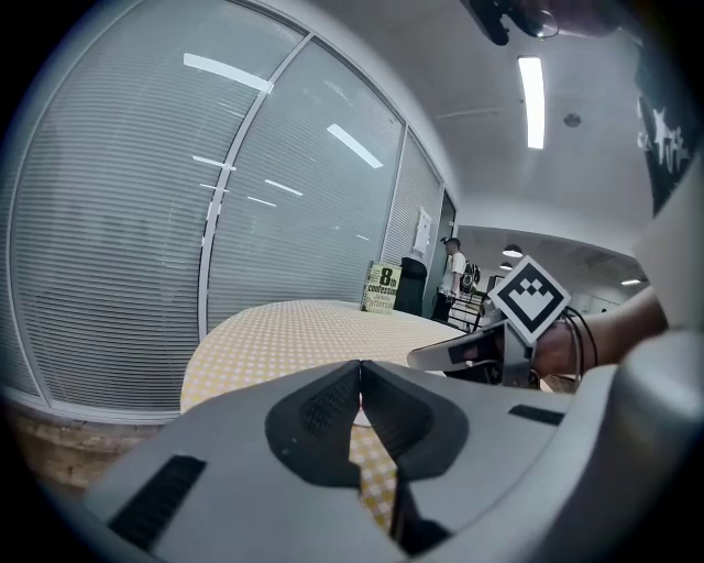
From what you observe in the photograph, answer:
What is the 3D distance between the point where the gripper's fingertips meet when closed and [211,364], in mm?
301

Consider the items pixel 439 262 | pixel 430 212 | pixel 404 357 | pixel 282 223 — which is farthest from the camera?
pixel 439 262

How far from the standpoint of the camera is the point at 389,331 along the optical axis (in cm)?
59.4

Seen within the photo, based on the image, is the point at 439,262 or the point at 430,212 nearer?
the point at 430,212

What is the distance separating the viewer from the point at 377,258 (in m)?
1.260

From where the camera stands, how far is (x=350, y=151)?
34.02 inches

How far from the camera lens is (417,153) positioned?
1.369 metres

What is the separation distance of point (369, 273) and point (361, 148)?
0.832 meters

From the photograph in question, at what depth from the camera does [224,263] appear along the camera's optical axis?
22.91 inches

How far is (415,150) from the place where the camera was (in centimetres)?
133.3

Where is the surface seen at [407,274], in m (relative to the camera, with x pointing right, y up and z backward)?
(0.444, 0.054, -1.352)

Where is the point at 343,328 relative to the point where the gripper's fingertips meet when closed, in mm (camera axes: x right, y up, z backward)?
(-44, -106, -435)

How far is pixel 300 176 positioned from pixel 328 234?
0.339 m

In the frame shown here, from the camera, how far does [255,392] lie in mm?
64

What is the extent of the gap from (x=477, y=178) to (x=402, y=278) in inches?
112.25

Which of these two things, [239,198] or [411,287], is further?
[411,287]

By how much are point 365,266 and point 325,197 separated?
0.549 m

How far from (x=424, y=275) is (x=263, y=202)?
1.332 meters

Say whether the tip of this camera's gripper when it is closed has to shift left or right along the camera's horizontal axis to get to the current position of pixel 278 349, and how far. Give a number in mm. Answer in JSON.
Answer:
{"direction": "left", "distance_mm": 178}

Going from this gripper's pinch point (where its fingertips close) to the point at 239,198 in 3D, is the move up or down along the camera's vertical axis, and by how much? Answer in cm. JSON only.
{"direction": "up", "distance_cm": 39.2}

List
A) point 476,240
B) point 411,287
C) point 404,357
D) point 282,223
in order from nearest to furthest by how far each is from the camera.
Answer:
point 404,357 → point 282,223 → point 411,287 → point 476,240

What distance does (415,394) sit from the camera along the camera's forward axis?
0.064m

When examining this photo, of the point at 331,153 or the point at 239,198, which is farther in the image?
the point at 331,153

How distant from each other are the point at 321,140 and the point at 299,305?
2.838ft

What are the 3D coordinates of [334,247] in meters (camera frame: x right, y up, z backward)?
(-0.115, 0.193, -0.959)

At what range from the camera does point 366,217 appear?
3.563ft

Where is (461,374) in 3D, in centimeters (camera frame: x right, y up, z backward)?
(12.2, -10.7, -15.5)
